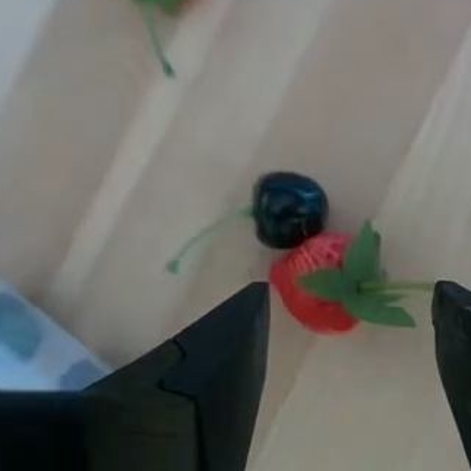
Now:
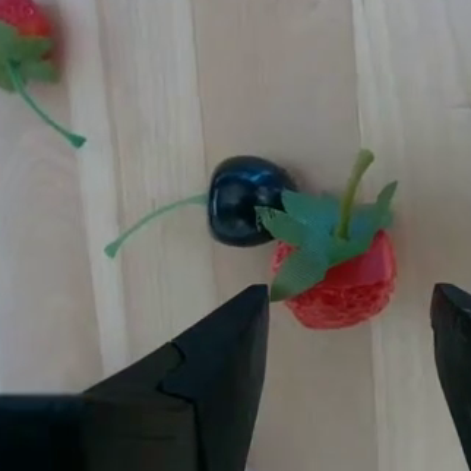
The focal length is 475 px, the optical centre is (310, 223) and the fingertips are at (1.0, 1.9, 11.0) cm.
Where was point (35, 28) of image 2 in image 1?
out of view
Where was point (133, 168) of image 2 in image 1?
[197, 120]
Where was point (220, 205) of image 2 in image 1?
[268, 208]
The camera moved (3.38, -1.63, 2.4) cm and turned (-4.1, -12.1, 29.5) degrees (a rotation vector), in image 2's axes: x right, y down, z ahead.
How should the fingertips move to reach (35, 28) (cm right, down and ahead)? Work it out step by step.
In image 1: out of view, so can't triangulate
Depth ~ 14.1 cm
Right of the camera = (x - centre x) * depth / focal length = (35 - 310) * 14.1 / 475 = -8.2 cm
Down from the camera = (y - centre y) * depth / focal length = (28 - 223) * 14.1 / 475 = -5.8 cm
Offset = (right, down, depth) - fingertips = (-8.2, -5.8, 14.1) - (1.0, 1.9, 11.0) = (-9.2, -7.7, 3.1) cm
Between the fingers? no
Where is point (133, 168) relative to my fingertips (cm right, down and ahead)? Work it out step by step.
In image 1: (197, 120)
Lens distortion: small
With the camera's turn undone = (197, 120) rotated by (4.1, 12.1, -29.5) degrees = (251, 133)
Shift in x = 251 - 133 = 118 px
Pixels from centre = 251 - 310 = -59 px
Depth = (focal length * move right - pixels from centre * move ahead) / shift = (475 * 3.38 - (-59) * 2.4) / 118 = (1605.5 - (-141.6)) / 118 = 1747.1 / 118 = 14.8 cm
Right of the camera = (x - centre x) * depth / focal length = (133 - 310) * 14.8 / 475 = -5.5 cm
Down from the camera = (y - centre y) * depth / focal length = (168 - 223) * 14.8 / 475 = -1.7 cm
Offset = (right, down, depth) - fingertips = (-5.5, -1.7, 14.8) - (1.0, 1.9, 11.0) = (-6.5, -3.6, 3.8) cm
Between the fingers? no
